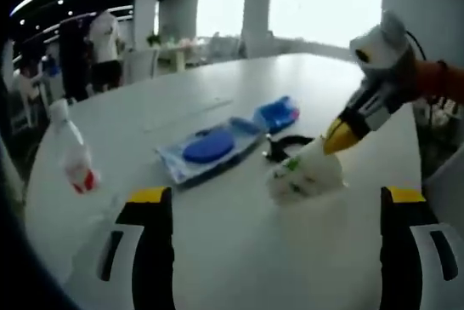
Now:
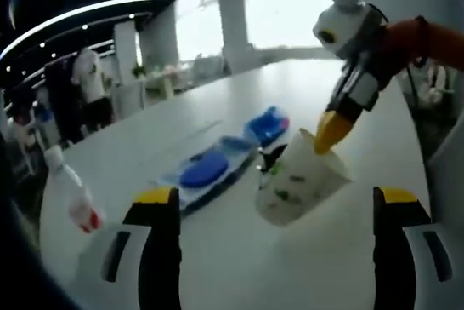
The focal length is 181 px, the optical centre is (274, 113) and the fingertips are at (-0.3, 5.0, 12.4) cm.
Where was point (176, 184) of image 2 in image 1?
[179, 157]
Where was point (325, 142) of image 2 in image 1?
[333, 147]
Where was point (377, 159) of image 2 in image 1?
[379, 167]
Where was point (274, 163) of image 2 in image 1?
[284, 154]
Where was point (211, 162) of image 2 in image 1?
[217, 140]
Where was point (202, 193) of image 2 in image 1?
[205, 169]
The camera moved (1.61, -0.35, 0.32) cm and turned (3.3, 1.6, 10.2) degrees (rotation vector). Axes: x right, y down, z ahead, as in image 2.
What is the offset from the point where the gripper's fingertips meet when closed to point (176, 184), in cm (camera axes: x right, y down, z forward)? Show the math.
Same point in image 1: (179, 157)
Lens distortion: too large to triangulate
Estimated depth ≈ 27.8 cm
Right of the camera ≈ -18.1 cm
Down from the camera ≈ 13.0 cm
Offset = (right, down, depth) - fingertips = (-18.1, 13.0, 27.8) - (-0.3, 5.0, 12.4) = (-17.8, 8.0, 15.4) cm
Would closing now pinch that exact spot? no
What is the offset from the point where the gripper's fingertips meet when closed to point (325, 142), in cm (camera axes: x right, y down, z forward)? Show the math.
Same point in image 1: (333, 147)
Lens distortion: too large to triangulate
Estimated depth ≈ 16.8 cm
Right of the camera ≈ 4.9 cm
Down from the camera ≈ 2.8 cm
Offset = (right, down, depth) - fingertips = (4.9, 2.8, 16.8) - (-0.3, 5.0, 12.4) = (5.2, -2.2, 4.4) cm
Would closing now pinch that exact spot? no
